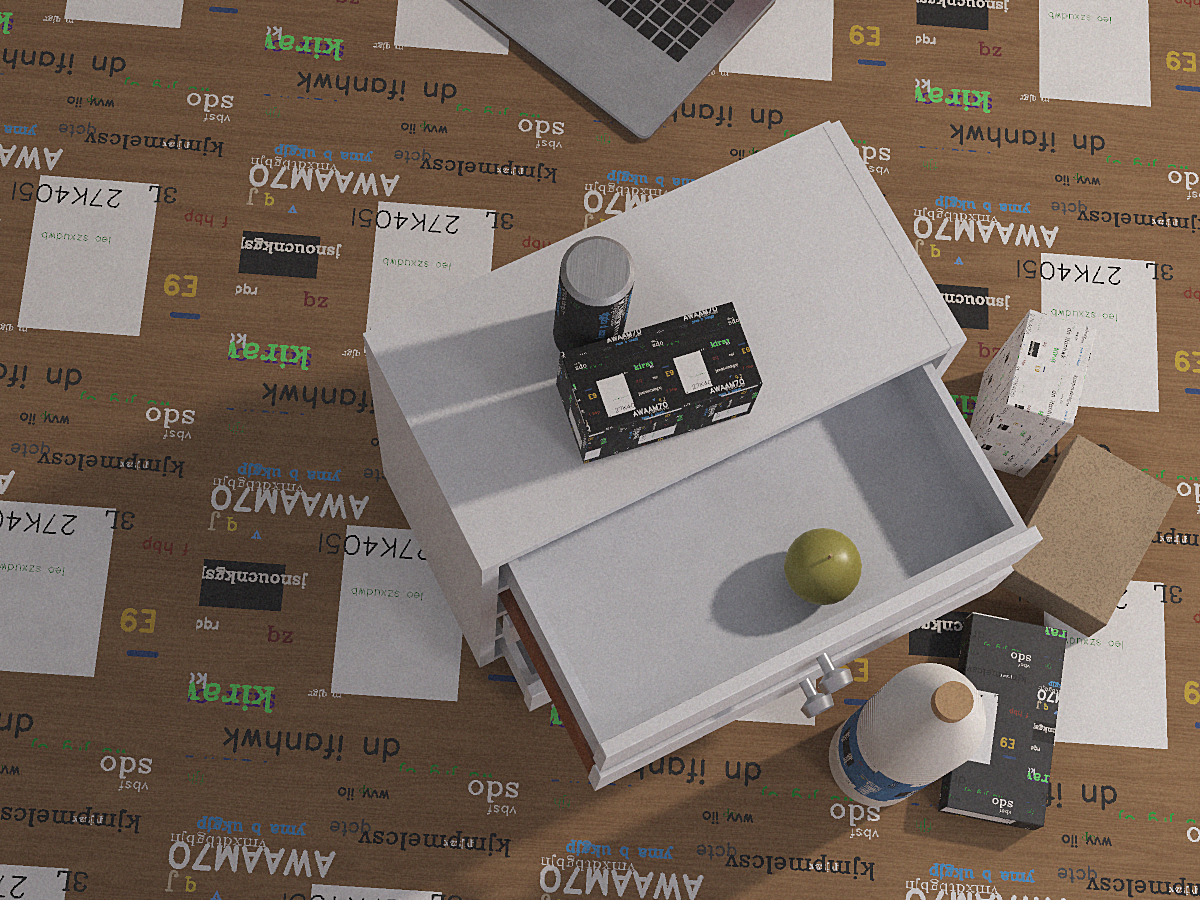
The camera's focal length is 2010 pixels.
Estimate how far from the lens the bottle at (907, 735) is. About 1.59 m.
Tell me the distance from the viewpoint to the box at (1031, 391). About 1.77 m.
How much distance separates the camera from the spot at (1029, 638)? About 1.84 m.
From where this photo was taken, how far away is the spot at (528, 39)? About 2.02 m.
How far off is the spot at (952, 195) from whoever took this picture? About 2.01 m.
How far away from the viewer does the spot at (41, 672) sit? About 1.81 m.
